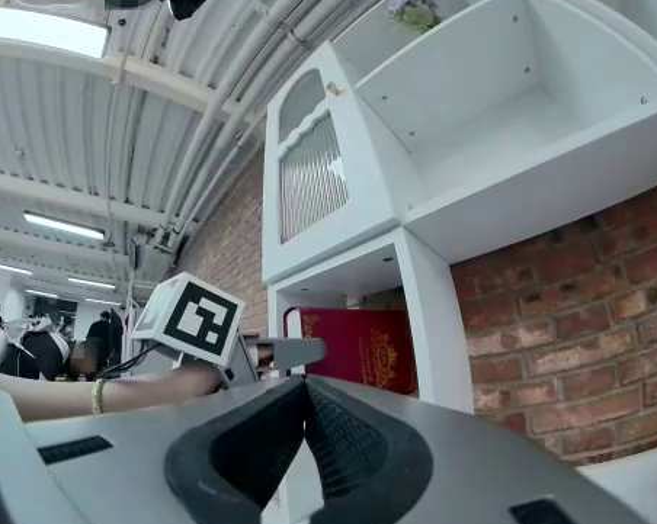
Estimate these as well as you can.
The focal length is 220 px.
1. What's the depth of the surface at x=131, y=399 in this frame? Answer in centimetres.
10.8 cm
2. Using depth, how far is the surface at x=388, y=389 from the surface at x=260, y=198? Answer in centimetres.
126.3 cm
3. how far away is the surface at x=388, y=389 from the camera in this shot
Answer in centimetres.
35.2 cm
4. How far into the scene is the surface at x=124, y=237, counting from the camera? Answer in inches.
108.8 in
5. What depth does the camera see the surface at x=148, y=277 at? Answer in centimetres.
347.7 cm
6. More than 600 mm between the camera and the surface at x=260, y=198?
yes
